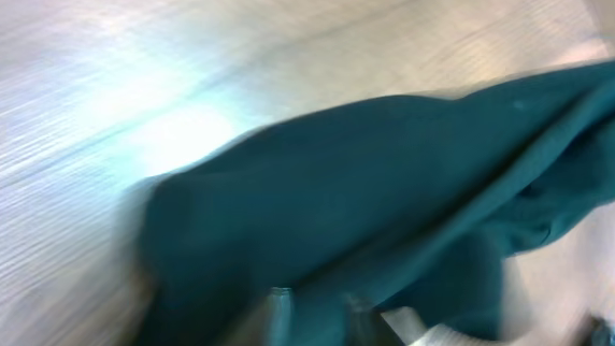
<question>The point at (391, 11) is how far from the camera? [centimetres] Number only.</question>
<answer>48.0</answer>
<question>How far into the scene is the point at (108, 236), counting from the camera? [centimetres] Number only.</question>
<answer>31.5</answer>
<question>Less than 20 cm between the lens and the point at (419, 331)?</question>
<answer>No</answer>
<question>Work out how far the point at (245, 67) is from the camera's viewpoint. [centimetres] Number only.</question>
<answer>38.9</answer>
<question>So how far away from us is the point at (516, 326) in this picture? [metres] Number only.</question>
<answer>0.471</answer>
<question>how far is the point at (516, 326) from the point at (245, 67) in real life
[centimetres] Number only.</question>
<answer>49.6</answer>
